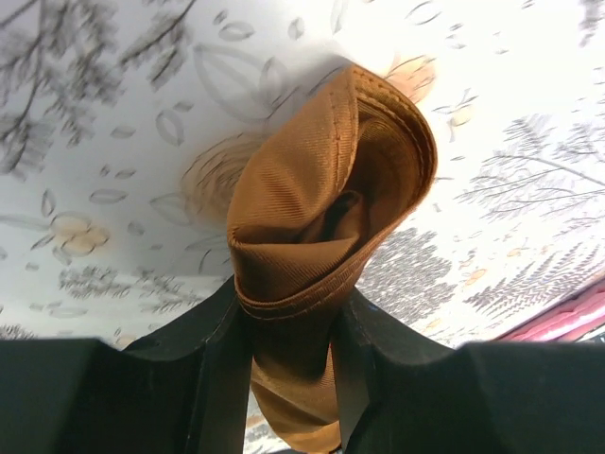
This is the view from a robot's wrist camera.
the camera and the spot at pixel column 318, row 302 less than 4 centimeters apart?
no
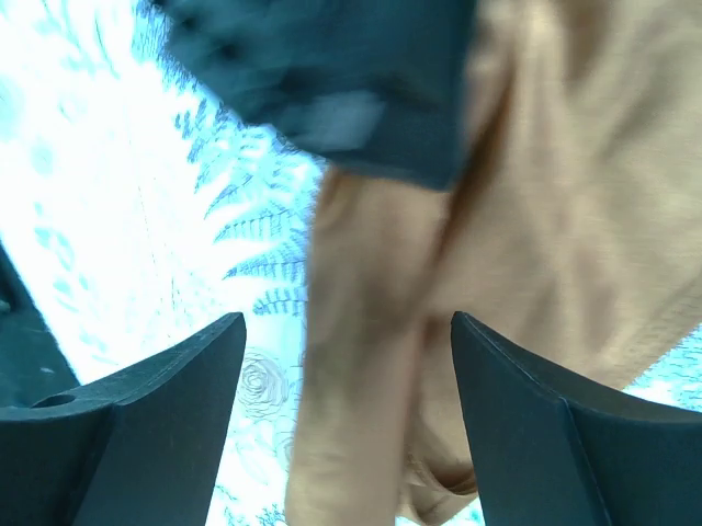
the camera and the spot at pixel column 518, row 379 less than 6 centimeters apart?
no
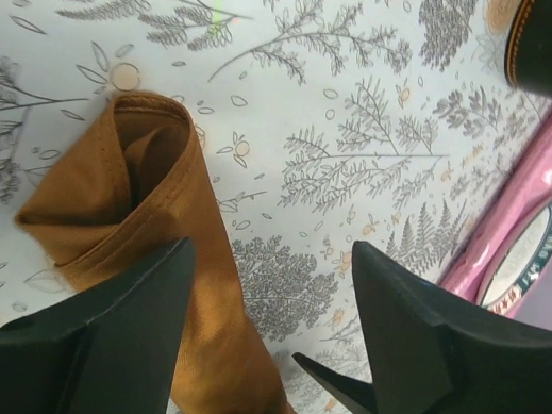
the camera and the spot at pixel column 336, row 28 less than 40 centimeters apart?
yes
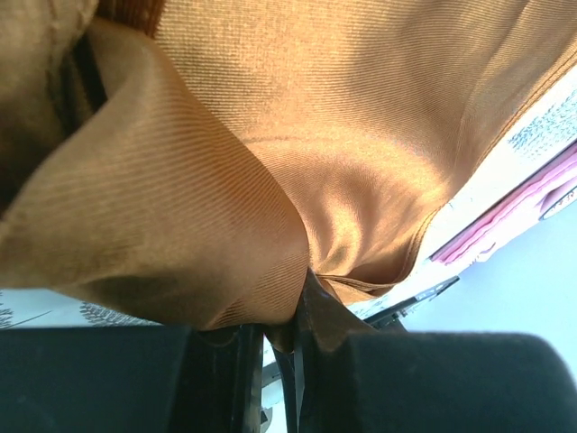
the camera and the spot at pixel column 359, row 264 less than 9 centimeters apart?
no
